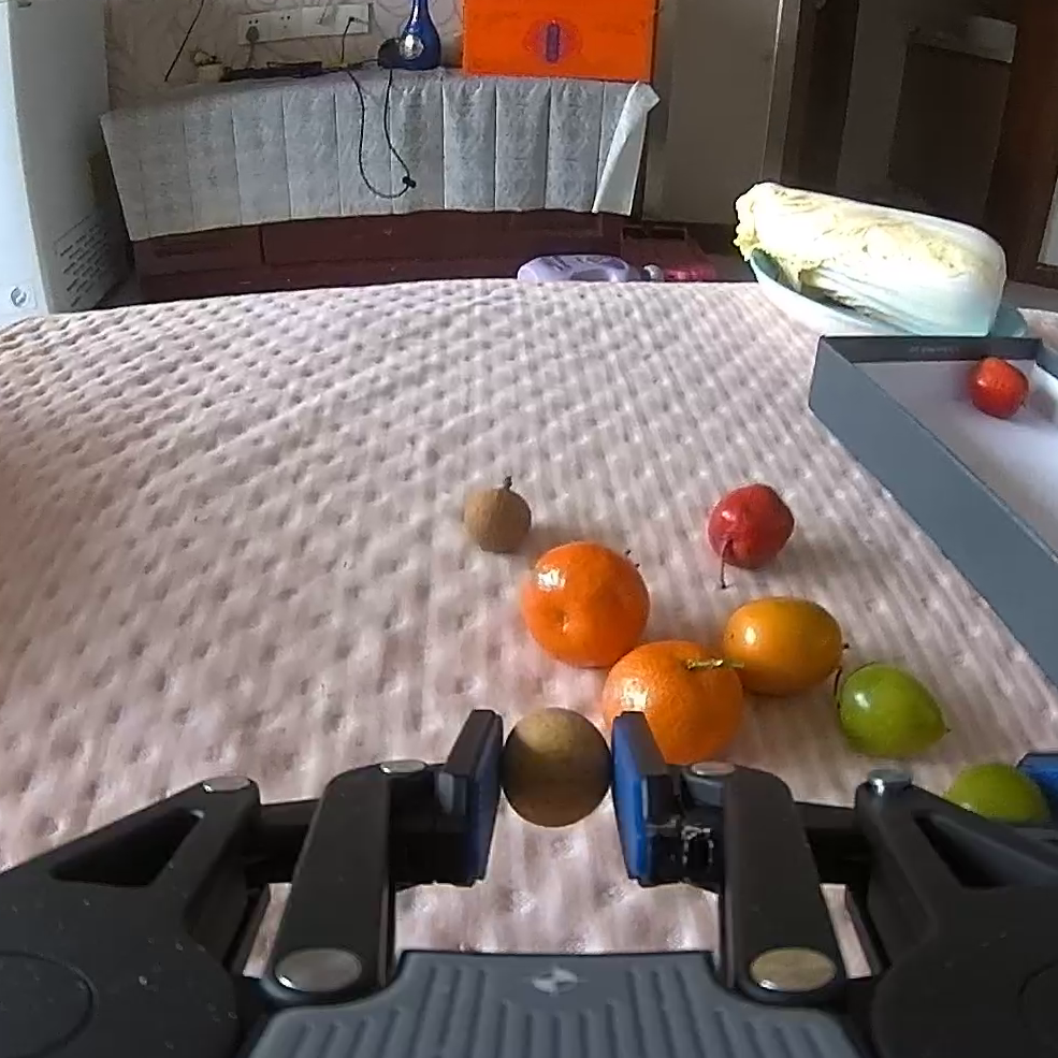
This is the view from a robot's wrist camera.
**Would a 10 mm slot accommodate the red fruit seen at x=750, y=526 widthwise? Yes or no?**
no

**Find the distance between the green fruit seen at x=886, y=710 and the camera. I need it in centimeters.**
It's roughly 22.2 cm from the lens.

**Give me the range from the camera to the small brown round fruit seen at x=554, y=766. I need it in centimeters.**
Maybe 13.9 cm.

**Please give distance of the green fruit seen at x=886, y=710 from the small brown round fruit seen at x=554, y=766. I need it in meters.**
About 0.130 m apart.

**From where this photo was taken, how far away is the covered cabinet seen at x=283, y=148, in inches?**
That's 60.6 in.

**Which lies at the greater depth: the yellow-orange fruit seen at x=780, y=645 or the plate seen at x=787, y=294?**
the plate

